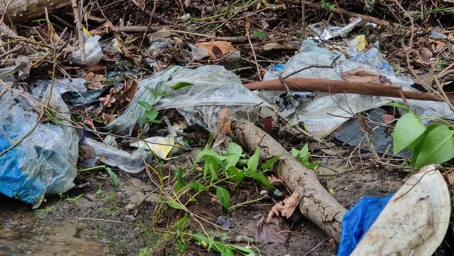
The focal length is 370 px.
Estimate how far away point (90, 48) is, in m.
3.412
